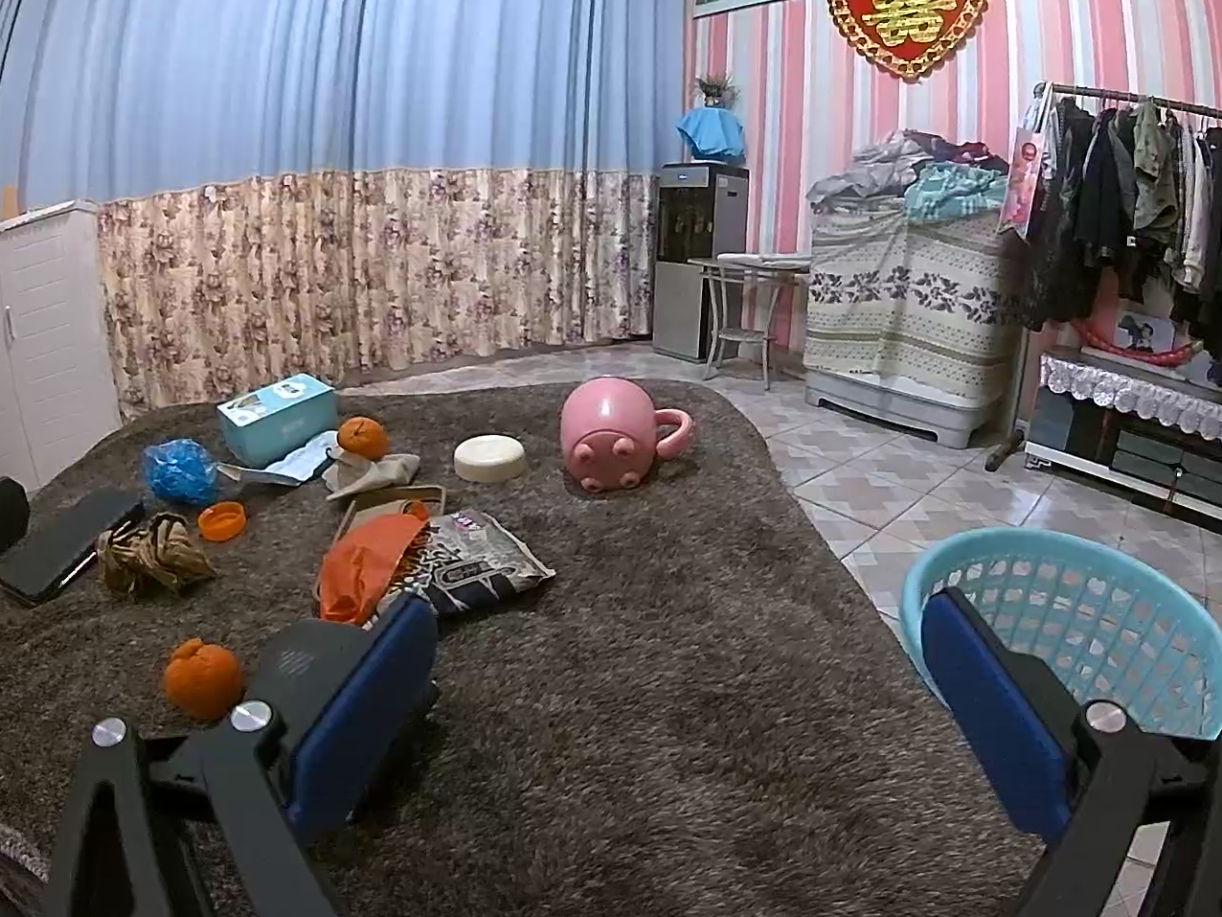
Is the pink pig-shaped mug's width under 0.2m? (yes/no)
Yes
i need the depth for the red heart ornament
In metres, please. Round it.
The depth at the red heart ornament is 2.0m.
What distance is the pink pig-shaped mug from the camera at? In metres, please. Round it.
The range from the camera to the pink pig-shaped mug is 0.4m.
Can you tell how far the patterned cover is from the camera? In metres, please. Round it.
The z-distance from the camera to the patterned cover is 2.0m.
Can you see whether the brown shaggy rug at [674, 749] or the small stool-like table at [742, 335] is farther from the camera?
In this photo, of the brown shaggy rug and the small stool-like table, the more distant one is the small stool-like table.
